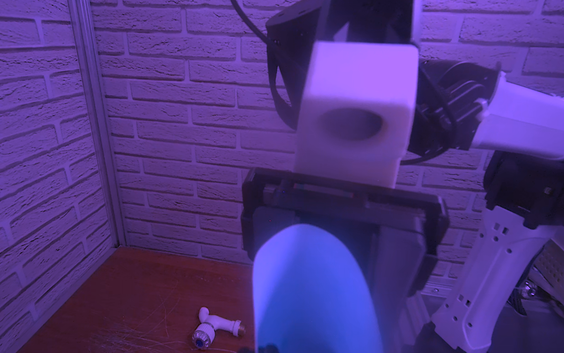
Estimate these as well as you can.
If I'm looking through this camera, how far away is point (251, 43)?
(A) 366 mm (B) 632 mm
(B)
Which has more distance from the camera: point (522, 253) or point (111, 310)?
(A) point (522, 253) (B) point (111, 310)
(B)
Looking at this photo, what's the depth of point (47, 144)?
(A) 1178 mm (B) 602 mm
(B)
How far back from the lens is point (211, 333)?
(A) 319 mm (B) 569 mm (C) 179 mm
(B)
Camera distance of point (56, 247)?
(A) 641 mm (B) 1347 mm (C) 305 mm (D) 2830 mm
(A)
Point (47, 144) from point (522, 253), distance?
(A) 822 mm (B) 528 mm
(A)
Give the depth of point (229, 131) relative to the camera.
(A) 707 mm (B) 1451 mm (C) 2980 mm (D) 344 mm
(A)
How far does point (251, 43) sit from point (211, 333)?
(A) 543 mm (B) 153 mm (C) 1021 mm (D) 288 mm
(A)
